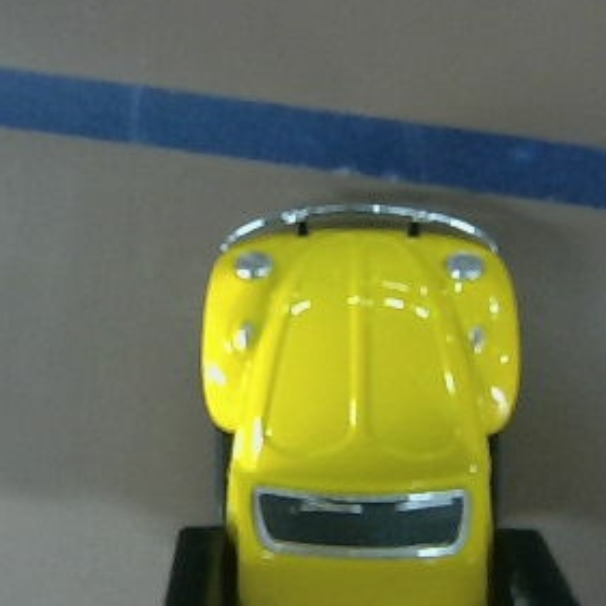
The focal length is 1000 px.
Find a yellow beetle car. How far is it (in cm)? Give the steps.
Pixel: (363, 322)
Edges: (227, 474), (488, 474)
Size in pixels = 488 - 227 = 261 px
Physical size ≈ 3.7 cm
Depth = focal length · physical size / size in pixels = 1000 · 3.7 / 261 = 14.2 cm
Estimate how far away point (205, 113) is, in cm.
16.9
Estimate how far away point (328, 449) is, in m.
0.14
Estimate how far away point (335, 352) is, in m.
0.14
